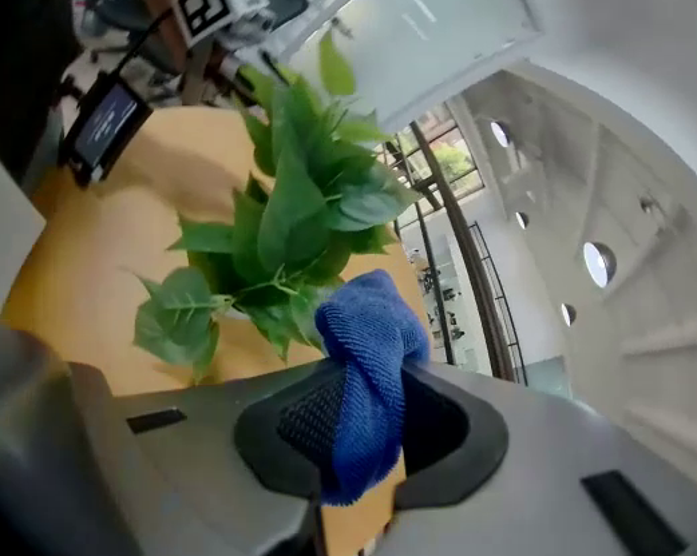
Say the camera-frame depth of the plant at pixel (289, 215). 0.15 m
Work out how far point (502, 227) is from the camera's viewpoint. 5.47 m
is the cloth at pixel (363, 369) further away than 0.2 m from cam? No
